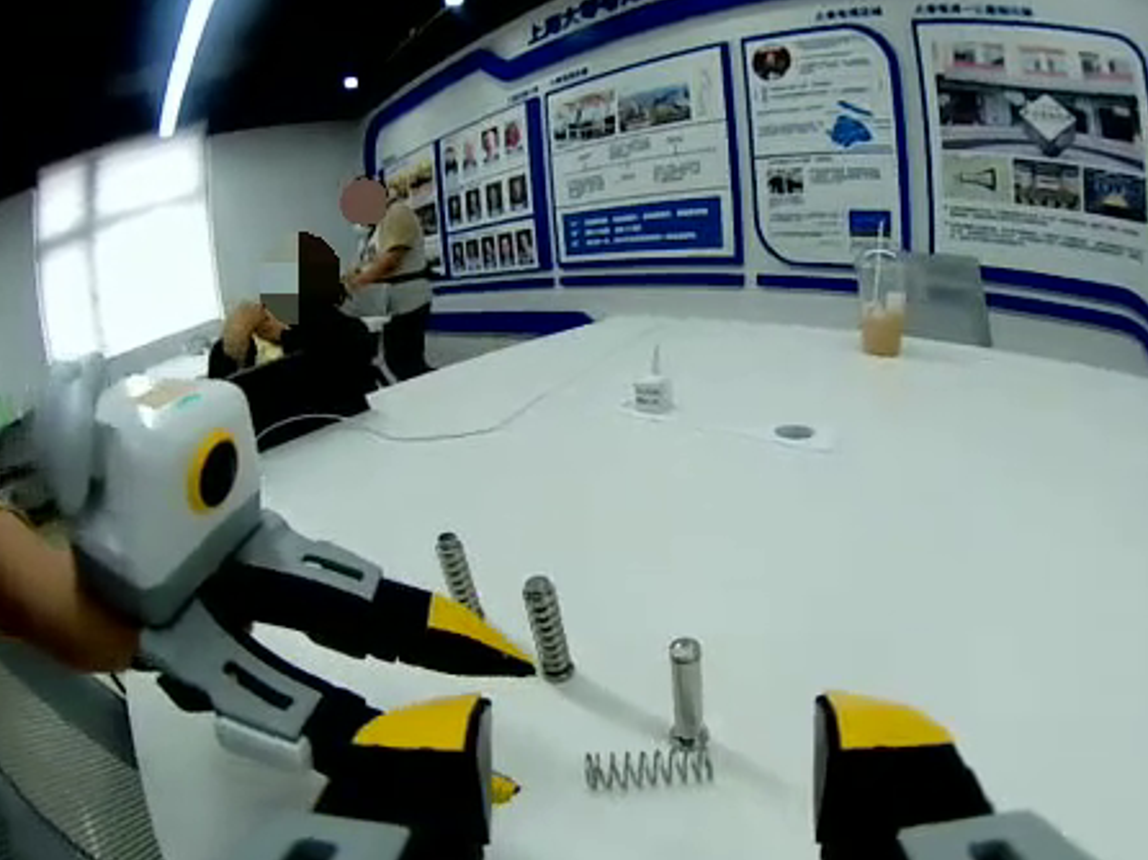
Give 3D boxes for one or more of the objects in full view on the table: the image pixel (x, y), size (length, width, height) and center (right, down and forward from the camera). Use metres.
1. metal cylinder pin: [685, 670], [0.014, 0.007, 0.058], [0.044, 0.109, 0.193] m
2. metal spring: [552, 645], [0.016, 0.008, 0.057], [-0.013, 0.098, 0.245] m

